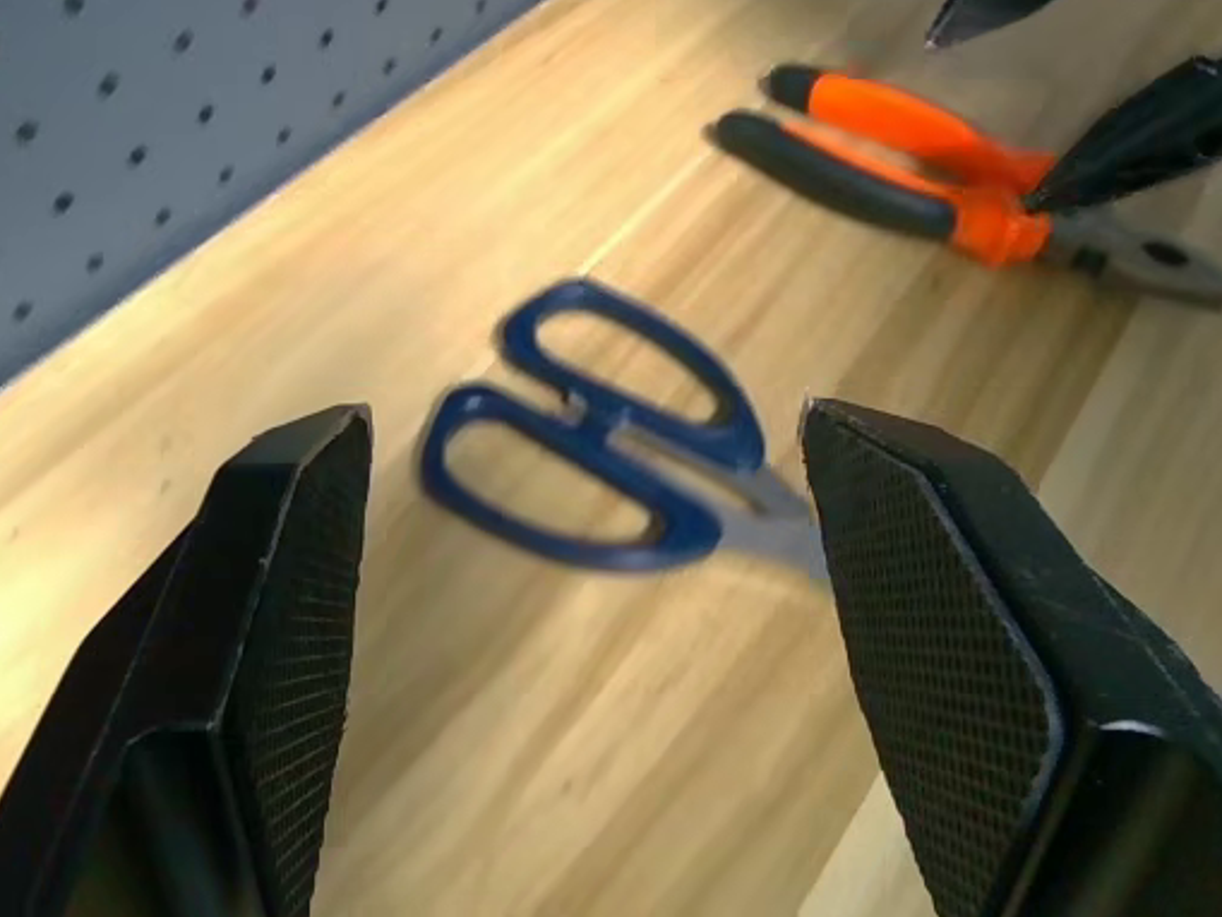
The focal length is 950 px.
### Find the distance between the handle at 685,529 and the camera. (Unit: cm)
roughly 23.5cm

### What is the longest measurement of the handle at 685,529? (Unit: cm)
roughly 8.0cm

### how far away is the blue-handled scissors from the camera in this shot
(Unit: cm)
roughly 25.8cm

